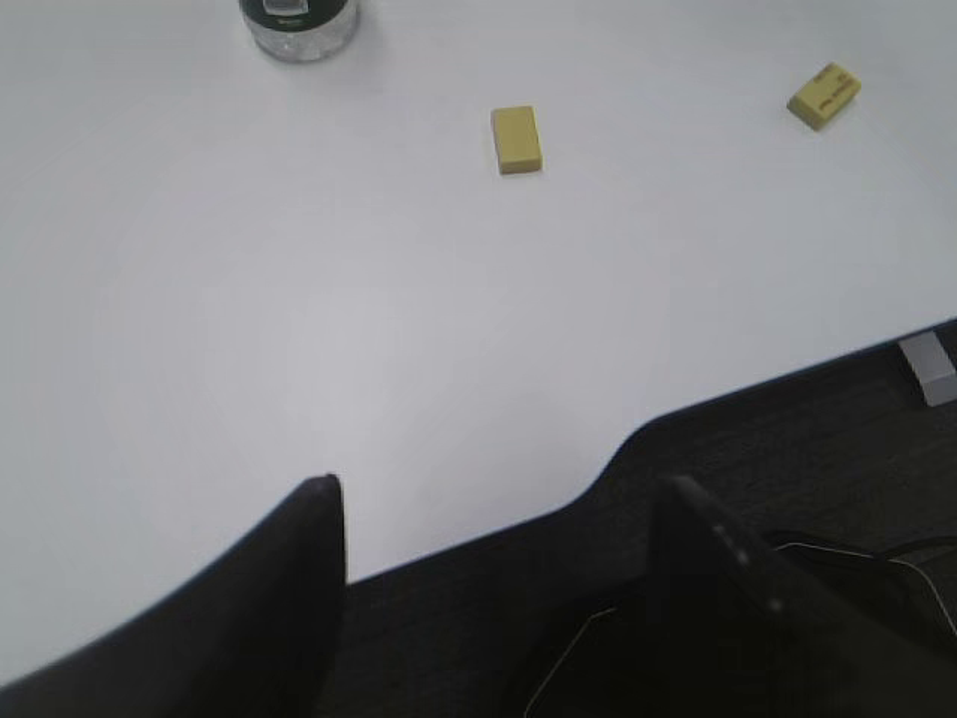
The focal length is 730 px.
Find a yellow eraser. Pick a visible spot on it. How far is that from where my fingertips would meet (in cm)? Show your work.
Where the fingertips would meet: pixel (493, 527), depth ≈ 12.0 cm
Yellow eraser: pixel (823, 97), depth ≈ 38.4 cm
Ahead = object depth - fingertip depth = 38.4 - 12.0 = 26.4 cm
Right of the fingertips ≈ 17.6 cm
Down from the fingertips ≈ -15.4 cm
Distance = √(ahead² + right² + down²) = √(26.4² + 17.6² + (-15.4)²) = 35.3 cm
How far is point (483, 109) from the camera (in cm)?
39.2
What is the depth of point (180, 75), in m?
0.395
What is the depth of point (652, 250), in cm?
36.5
